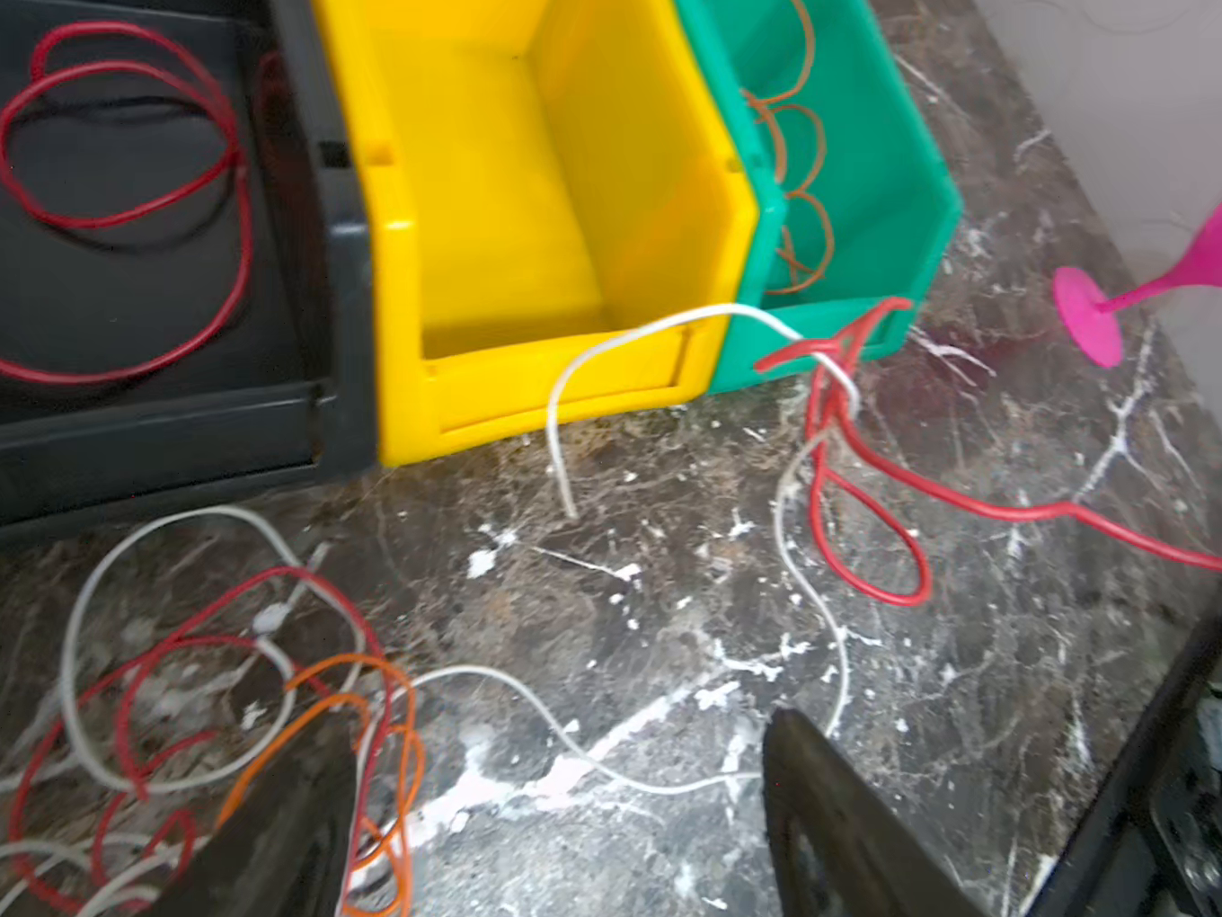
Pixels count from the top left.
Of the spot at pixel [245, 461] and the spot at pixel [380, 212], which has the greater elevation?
The spot at pixel [380, 212].
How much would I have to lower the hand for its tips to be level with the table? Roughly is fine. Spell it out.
Ten centimetres.
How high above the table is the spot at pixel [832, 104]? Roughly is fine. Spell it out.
Six centimetres.
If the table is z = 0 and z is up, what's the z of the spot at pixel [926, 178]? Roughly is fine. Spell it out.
Seven centimetres.
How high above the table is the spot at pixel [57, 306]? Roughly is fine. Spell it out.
Zero centimetres.
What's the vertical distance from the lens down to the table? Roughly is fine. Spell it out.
Twenty centimetres.
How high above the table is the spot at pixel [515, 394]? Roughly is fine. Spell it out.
Four centimetres.
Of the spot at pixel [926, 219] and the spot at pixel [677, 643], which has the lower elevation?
The spot at pixel [677, 643].
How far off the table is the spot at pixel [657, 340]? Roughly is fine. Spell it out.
Four centimetres.
